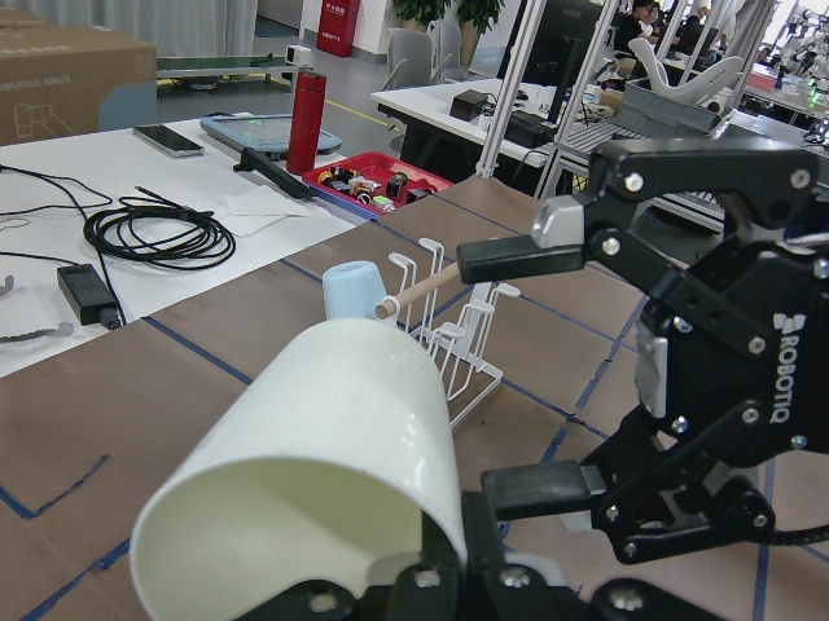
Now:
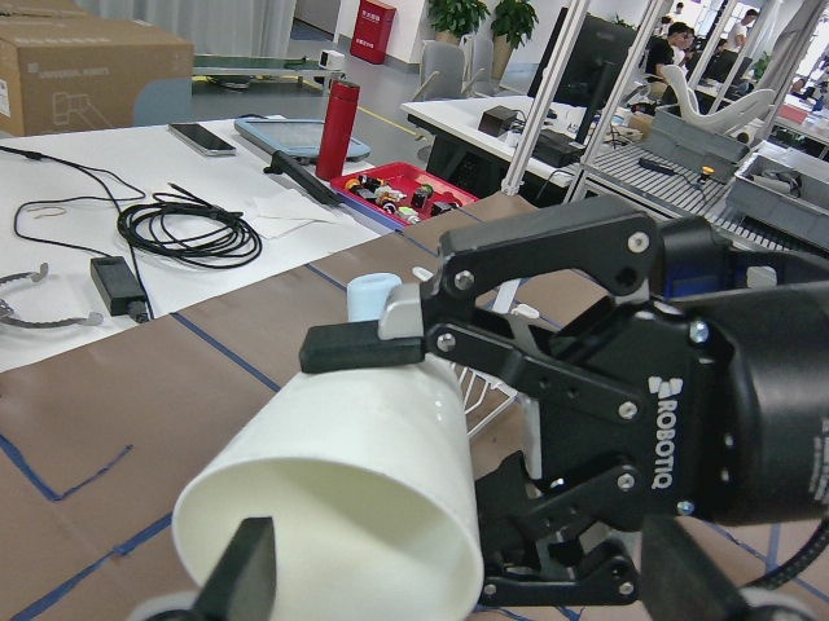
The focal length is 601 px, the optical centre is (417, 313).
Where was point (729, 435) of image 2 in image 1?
moved
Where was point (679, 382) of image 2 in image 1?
moved
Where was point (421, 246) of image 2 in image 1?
[397, 233]
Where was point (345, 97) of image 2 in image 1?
[312, 88]
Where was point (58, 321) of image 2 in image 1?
[27, 334]
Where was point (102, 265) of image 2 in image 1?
[70, 274]
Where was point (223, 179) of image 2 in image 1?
[192, 179]
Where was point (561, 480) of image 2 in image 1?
moved
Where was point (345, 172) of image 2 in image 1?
[317, 165]
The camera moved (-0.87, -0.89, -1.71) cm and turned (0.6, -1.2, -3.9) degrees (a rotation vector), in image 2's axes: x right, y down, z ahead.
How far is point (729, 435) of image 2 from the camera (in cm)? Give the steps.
Match in image 1: it moved, so can't triangulate
Depth ≈ 18.7 cm
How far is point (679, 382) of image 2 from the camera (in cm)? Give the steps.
Match in image 1: it moved, so can't triangulate
Depth ≈ 19.4 cm
